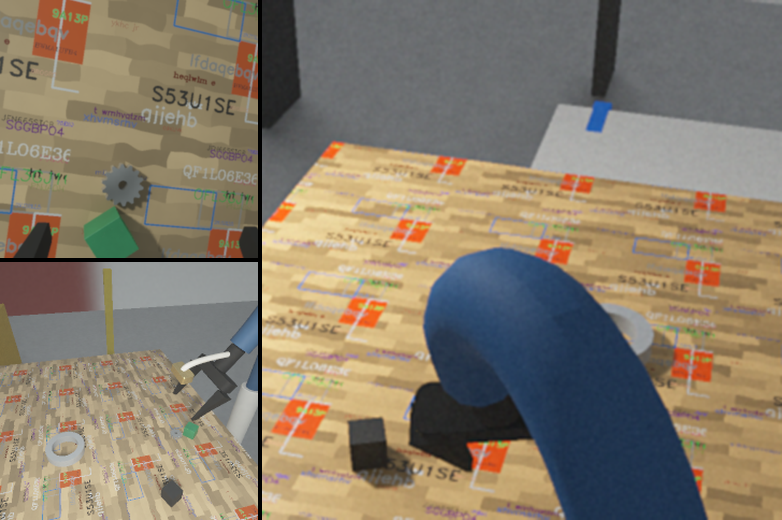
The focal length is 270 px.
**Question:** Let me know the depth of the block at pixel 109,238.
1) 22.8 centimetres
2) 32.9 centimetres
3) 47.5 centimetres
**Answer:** 1

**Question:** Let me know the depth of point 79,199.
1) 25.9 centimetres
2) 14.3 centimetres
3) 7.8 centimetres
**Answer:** 1

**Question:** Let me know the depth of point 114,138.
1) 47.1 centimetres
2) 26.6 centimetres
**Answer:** 2

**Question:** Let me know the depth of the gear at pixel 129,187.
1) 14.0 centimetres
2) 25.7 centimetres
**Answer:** 2

